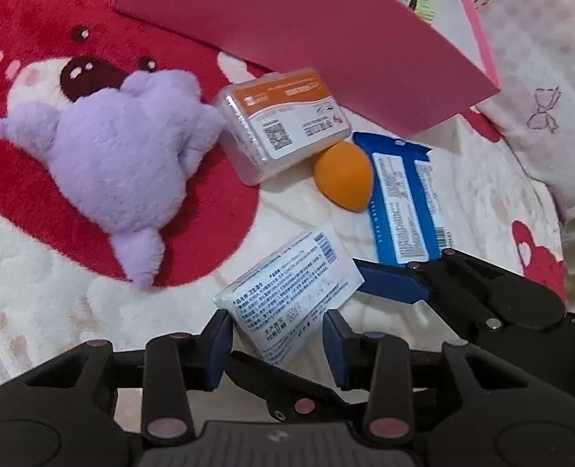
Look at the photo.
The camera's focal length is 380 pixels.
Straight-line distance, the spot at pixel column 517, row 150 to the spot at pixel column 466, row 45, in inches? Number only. 10.0
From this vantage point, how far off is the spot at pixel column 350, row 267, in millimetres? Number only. 187
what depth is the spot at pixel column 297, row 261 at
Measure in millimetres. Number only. 165
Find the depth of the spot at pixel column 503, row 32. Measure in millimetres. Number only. 366
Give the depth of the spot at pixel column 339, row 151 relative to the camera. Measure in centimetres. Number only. 24.5
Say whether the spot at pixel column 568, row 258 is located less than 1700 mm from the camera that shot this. Yep.
